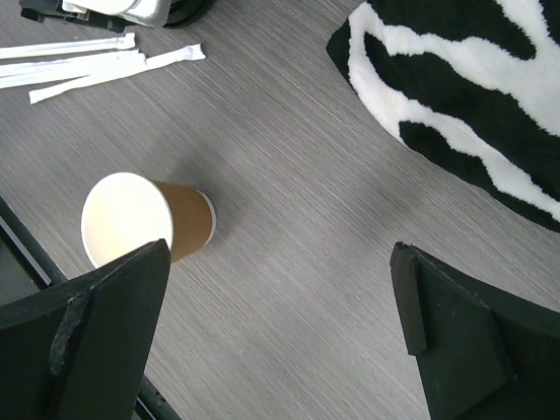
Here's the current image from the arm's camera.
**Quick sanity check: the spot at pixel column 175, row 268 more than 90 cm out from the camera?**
No.

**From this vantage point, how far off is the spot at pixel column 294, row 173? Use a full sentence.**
The depth of the spot at pixel column 294, row 173 is 35.7 cm.

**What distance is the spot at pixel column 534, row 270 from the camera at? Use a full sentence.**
Relative to the camera, the spot at pixel column 534, row 270 sits at a depth of 29.4 cm.

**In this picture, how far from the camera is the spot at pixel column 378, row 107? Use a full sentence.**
The estimated depth of the spot at pixel column 378, row 107 from the camera is 31.9 cm.

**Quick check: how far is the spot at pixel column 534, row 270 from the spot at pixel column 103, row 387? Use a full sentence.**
Taking depth into account, the spot at pixel column 534, row 270 and the spot at pixel column 103, row 387 are 30.6 cm apart.

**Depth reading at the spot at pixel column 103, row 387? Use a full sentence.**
The distance from the camera to the spot at pixel column 103, row 387 is 10.0 cm.

